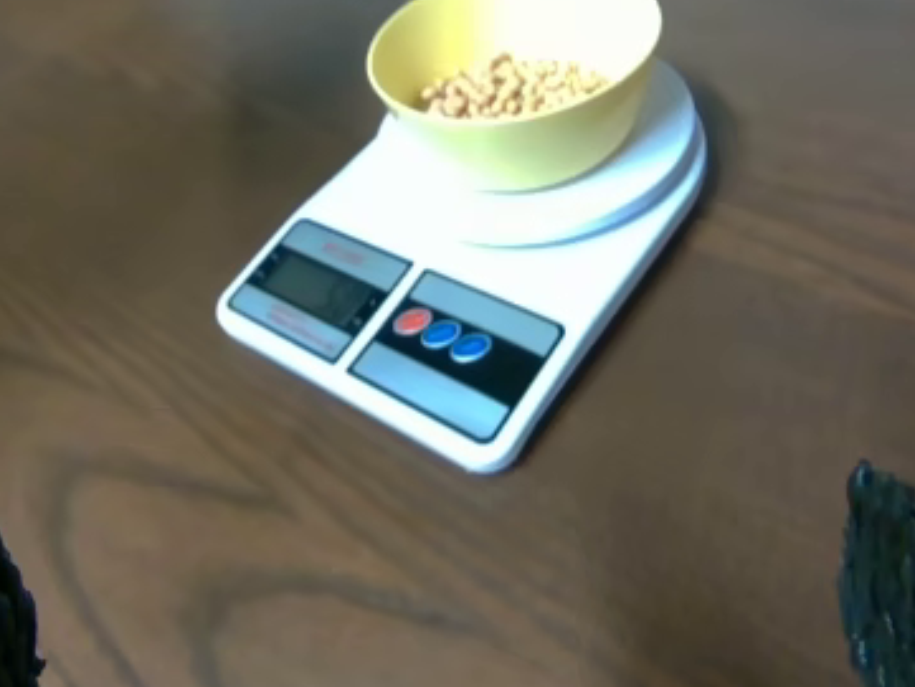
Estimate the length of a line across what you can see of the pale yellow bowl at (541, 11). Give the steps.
Physical size ≈ 11.3 cm
Opposite edges: (368, 74), (647, 74)
Apparent size = 647 - 368 = 279 px
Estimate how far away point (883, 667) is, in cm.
8.6
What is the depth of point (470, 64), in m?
0.393
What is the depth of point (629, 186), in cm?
32.9
